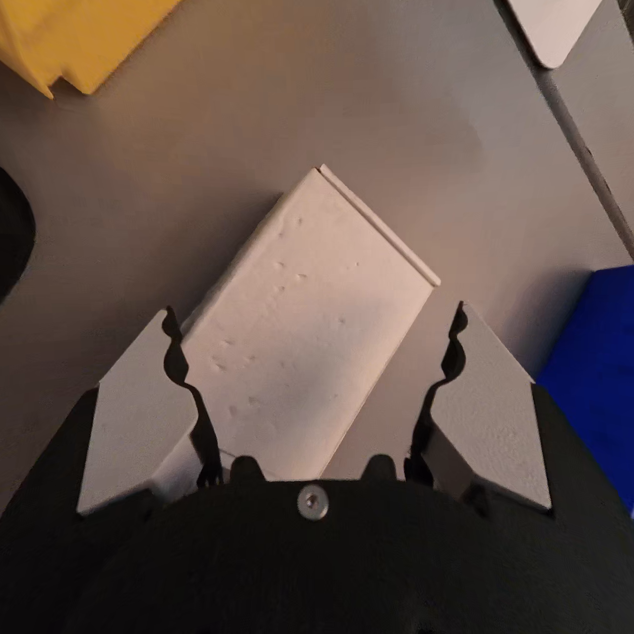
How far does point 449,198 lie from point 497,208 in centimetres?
6.3

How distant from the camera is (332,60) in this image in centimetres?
19.2

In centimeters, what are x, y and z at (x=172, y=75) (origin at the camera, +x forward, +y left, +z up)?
(15.8, 8.5, 14.3)

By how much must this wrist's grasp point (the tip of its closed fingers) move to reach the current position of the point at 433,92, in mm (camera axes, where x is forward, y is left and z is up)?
(72, -100, 177)

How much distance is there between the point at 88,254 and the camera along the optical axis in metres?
0.149

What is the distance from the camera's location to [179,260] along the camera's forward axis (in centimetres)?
16.6

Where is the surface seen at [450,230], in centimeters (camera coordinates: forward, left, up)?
(24.3, -12.2, 7.9)

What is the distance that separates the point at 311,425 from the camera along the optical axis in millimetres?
148

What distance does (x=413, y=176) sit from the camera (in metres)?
0.225

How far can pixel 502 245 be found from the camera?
269 mm

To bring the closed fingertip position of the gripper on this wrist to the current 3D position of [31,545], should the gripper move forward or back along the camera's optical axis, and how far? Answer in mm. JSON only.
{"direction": "back", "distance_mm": 105}

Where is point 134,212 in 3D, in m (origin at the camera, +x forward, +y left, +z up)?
(0.156, 0.107, 0.061)

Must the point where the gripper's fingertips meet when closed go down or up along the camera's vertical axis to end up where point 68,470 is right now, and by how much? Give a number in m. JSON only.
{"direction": "down", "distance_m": 0.047}

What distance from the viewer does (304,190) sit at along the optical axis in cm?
13.9

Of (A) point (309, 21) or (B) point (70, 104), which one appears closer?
(B) point (70, 104)

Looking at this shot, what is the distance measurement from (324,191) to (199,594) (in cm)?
15.2

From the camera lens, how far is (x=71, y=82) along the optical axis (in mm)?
134

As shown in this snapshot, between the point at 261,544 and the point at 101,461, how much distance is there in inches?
1.70

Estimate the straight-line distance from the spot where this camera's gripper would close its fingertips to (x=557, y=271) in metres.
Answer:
0.317

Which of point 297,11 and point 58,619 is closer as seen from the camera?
point 58,619

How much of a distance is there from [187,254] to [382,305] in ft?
0.410

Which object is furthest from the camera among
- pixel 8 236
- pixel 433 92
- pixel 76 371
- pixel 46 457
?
pixel 433 92

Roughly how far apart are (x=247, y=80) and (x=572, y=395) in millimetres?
389

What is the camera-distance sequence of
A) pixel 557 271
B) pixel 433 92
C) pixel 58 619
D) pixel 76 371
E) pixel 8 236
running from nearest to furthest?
pixel 58 619 → pixel 8 236 → pixel 76 371 → pixel 433 92 → pixel 557 271

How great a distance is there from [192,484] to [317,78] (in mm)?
247

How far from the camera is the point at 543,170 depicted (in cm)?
28.2

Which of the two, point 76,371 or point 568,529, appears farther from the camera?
point 76,371
